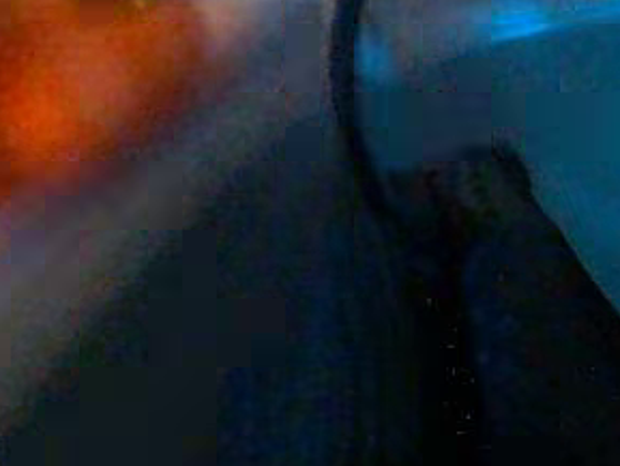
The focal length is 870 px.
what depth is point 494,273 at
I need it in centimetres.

7.3

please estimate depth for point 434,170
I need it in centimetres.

9.0

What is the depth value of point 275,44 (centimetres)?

34.2

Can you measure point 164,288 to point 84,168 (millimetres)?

54

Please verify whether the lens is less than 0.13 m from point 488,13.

no

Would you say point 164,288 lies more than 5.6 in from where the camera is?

yes

